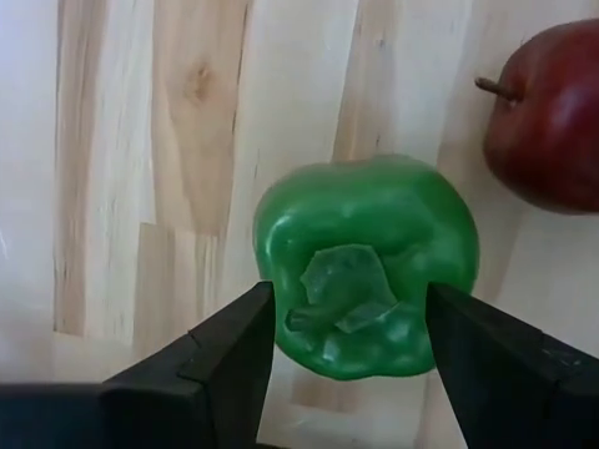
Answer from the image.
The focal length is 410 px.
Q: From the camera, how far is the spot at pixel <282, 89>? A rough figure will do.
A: Approximately 18 centimeters.
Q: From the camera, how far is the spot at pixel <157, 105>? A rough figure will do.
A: Approximately 19 centimeters.
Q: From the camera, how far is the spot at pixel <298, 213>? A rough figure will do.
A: Approximately 12 centimeters.
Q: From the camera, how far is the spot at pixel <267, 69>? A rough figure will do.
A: Approximately 18 centimeters.
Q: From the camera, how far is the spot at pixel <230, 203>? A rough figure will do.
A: Approximately 19 centimeters.
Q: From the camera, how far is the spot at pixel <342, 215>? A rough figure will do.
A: Approximately 12 centimeters.
